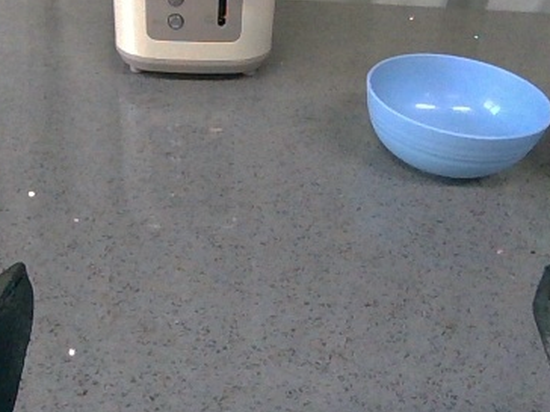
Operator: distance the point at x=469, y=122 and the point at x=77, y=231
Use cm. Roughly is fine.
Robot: 33 cm
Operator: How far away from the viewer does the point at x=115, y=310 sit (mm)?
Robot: 329 mm
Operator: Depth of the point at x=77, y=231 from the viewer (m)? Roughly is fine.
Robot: 0.38 m
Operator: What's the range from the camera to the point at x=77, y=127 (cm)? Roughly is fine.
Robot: 48 cm
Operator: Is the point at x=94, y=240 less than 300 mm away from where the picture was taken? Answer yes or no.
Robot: no
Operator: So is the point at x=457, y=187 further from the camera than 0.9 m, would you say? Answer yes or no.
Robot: no
